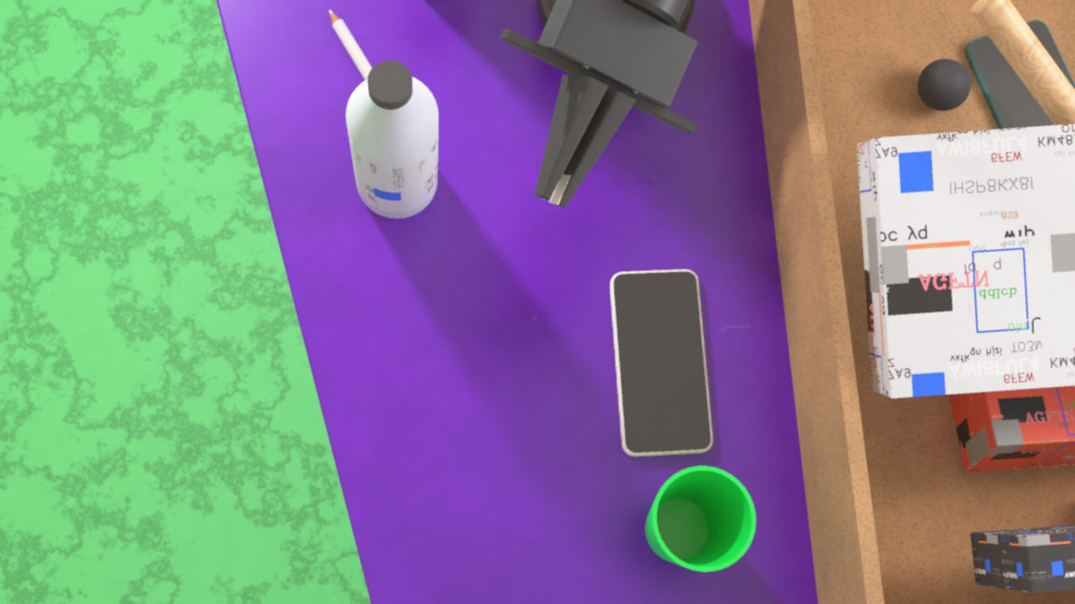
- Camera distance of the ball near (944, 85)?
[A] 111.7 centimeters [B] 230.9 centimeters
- A
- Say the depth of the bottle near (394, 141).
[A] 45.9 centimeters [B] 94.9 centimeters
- B
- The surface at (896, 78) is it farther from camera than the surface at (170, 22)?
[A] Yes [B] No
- B
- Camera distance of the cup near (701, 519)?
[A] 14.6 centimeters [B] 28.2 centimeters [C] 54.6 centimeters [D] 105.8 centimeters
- D
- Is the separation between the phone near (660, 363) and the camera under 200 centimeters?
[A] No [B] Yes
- B
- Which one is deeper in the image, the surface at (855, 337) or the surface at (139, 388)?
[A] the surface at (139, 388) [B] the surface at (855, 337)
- A
